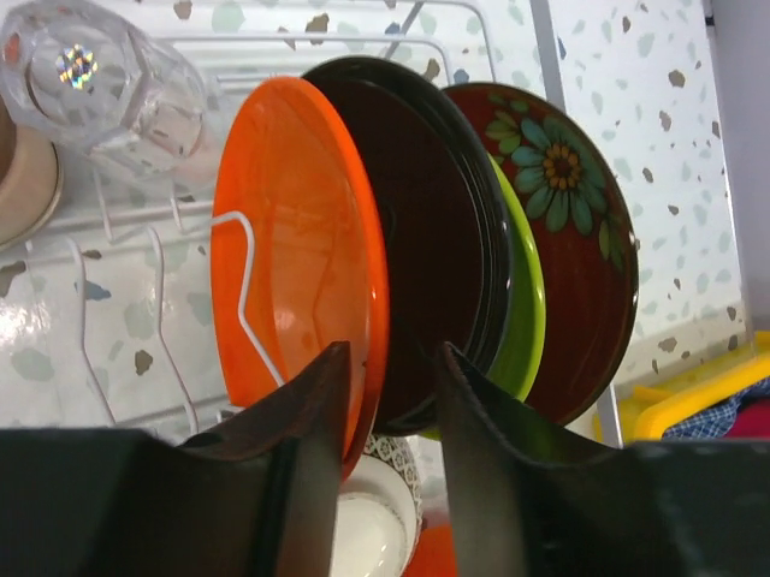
Would you say the orange plate @ (292, 173) or the dish rack @ (105, 287) is farther from the gripper's fingertips?
=> dish rack
Looking at the picture, would you say the orange plate @ (292, 173) is left or right of the dark red flowered plate @ (562, 180)?
=> left
Considering only the image's vertical axis, to reach the dish rack @ (105, 287), which way does the dark red flowered plate @ (562, 180) need to move?
=> down
